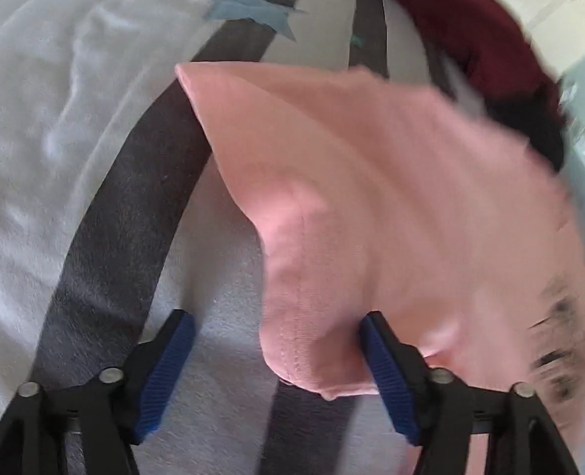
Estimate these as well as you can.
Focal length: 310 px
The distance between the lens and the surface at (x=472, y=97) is 0.313 m.
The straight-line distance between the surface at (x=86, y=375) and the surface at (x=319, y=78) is 0.206 m.
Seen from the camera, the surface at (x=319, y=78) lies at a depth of 0.181 m.
